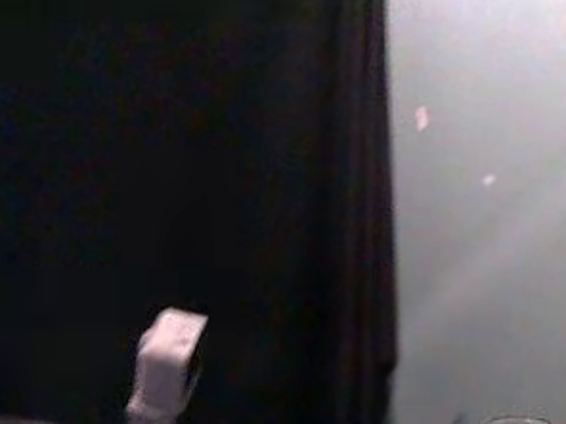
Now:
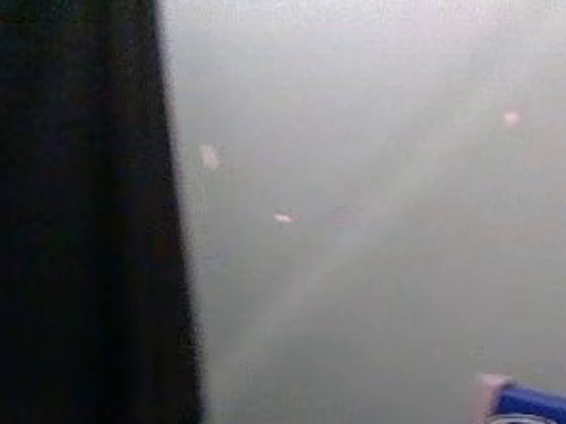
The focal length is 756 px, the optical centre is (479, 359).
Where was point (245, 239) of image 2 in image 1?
[450, 199]
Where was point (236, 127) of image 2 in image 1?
[450, 91]
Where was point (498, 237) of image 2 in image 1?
out of view
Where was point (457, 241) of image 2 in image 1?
out of view
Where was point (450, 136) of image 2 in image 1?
out of view
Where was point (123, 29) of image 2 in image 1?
out of view
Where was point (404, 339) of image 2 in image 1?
out of view
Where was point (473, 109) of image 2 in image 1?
out of view
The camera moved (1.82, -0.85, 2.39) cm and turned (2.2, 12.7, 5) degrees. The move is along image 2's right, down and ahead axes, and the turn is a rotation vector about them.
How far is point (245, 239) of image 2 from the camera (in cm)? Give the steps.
Same point in image 1: (450, 199)
Lens distortion: small
With the camera's turn undone = (450, 199) rotated by (-2.2, -12.7, -5) degrees = (266, 235)
Disparity in x = 266 - 245 = 21 px
Pixels from centre = 266 - 479 = -213 px
Depth = (focal length × move right - pixels from centre × move ahead) / disparity = (756 × 1.82 - (-213) × 2.39) / 21 = (1375.92 - (-509.07)) / 21 = 1884.99 / 21 = 89.8 cm
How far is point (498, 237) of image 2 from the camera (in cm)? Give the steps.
Same point in image 1: out of view, so can't triangulate
Depth ≈ 59.1 cm
